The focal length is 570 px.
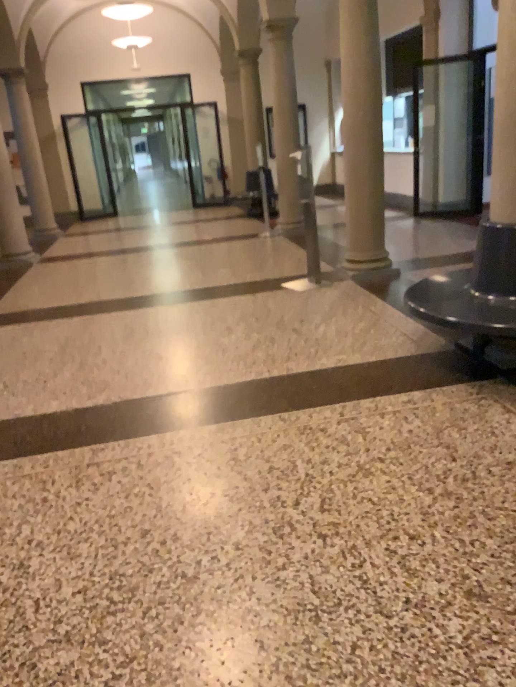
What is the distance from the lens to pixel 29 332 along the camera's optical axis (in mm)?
4918

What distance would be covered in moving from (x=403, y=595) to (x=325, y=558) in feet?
1.00

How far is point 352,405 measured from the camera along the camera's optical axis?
318 cm

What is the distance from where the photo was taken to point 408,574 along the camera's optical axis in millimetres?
1956

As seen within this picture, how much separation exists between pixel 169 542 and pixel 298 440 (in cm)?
89

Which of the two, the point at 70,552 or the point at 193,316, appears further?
the point at 193,316

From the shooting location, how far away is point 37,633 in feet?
6.15

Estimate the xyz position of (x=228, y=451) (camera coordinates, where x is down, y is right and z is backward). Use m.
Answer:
(0.57, -0.14, -2.85)

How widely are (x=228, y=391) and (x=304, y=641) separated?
1869 millimetres

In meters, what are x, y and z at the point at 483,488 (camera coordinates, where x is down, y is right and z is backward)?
(0.63, 0.93, -2.36)

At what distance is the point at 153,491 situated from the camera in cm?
257

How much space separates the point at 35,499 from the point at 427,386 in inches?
85.0

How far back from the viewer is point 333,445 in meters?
2.79

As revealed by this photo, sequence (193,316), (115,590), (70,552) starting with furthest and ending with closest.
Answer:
(193,316)
(70,552)
(115,590)

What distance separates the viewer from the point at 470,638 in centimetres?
170

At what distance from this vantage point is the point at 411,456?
8.65 feet

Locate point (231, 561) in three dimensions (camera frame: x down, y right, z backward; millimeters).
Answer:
(824, -94, -2100)

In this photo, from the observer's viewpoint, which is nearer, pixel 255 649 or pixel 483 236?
pixel 255 649

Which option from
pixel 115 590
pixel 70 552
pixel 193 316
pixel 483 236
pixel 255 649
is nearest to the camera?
pixel 255 649

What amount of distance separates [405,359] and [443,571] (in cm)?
186

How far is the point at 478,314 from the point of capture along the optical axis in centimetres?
320

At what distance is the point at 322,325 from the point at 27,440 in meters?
2.32

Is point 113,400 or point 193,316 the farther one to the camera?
point 193,316
